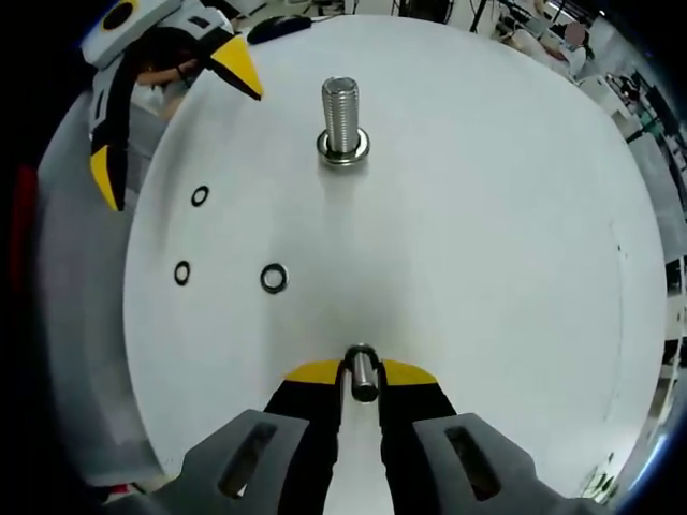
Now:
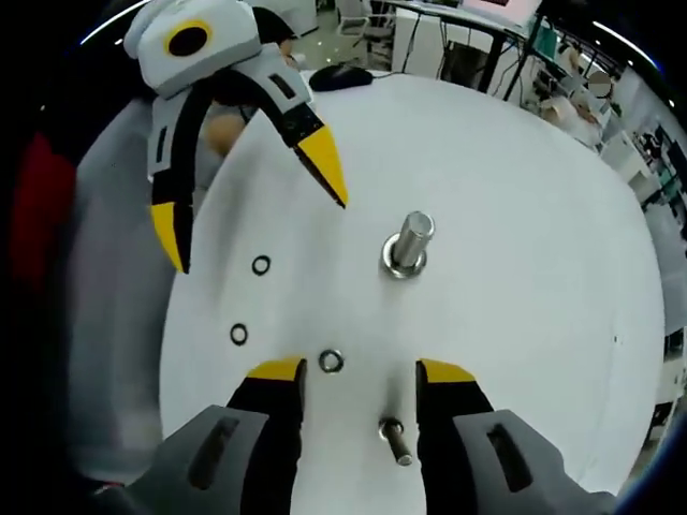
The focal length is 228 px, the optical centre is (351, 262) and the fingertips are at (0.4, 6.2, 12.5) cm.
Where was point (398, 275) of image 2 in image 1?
[337, 163]
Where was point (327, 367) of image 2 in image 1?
[270, 285]
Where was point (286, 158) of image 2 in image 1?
[225, 99]
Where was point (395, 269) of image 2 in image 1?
[333, 158]
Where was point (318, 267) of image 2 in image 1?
[254, 180]
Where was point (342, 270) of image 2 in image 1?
[279, 176]
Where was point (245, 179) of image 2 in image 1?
[188, 130]
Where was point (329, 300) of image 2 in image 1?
[266, 210]
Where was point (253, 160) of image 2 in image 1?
[196, 111]
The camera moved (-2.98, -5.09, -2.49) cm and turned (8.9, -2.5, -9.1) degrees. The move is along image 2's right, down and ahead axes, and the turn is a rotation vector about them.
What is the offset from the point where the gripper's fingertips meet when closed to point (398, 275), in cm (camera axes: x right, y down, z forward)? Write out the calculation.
Match in image 1: (337, 163)
Lens distortion: small
Without the rotation = (337, 163) rotated by (-8.9, 2.5, 9.1) degrees = (360, 202)
Shift in y = 202 - 275 = -73 px
Pixels from centre = 202 - 262 = -60 px
Depth = (focal length * move down - pixels from centre * move ahead) / shift = (228 * (-5.09) - (-60) * (-2.49)) / (-73) = (-1160.52 - 149.4) / (-73) = -1309.92 / (-73) = 17.9 cm
Right of the camera = (x - centre x) * depth / focal length = (398 - 351) * 17.9 / 228 = 3.7 cm
Down from the camera = (y - centre y) * depth / focal length = (275 - 262) * 17.9 / 228 = 1.0 cm
From the fingertips = (right, down, depth) - fingertips = (3.7, 1.0, 17.9) - (0.4, 6.2, 12.5) = (3.3, -5.2, 5.4) cm
If I closed now, would that point be between the fingertips? no
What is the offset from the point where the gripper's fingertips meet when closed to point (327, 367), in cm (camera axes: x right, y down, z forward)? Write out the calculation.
Match in image 1: (270, 285)
Lens distortion: too large to triangulate
Depth by eye ~ 16.0 cm
Right of the camera ~ -1.8 cm
Down from the camera ~ 8.0 cm
From the fingertips = (right, down, depth) - fingertips = (-1.8, 8.0, 16.0) - (0.4, 6.2, 12.5) = (-2.2, 1.8, 3.5) cm
If I closed now, would that point be between the fingertips? no
